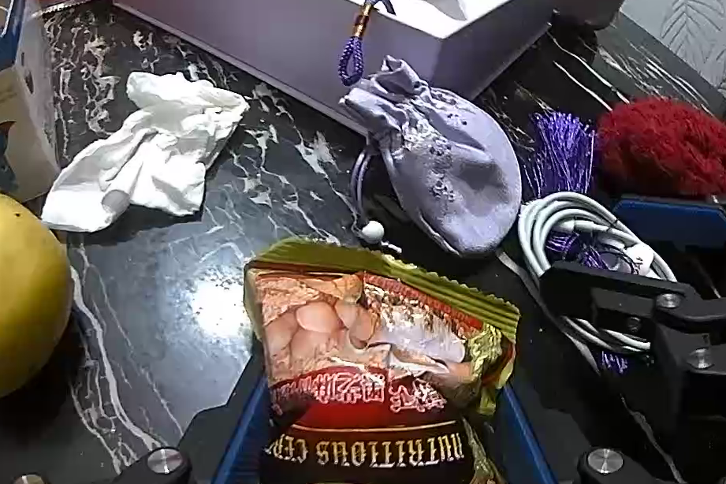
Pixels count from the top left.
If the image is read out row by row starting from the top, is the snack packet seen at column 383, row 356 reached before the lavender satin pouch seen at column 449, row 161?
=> No
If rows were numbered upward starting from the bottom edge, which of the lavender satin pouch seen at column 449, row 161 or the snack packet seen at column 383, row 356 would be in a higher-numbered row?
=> The lavender satin pouch
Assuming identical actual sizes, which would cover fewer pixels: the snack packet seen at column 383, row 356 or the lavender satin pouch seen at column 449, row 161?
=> The lavender satin pouch
